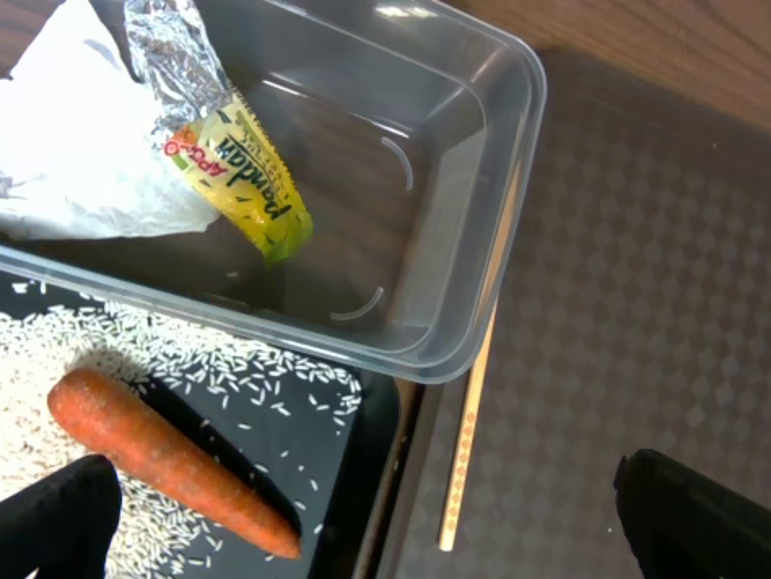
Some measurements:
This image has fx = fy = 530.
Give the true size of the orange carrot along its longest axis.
130 mm
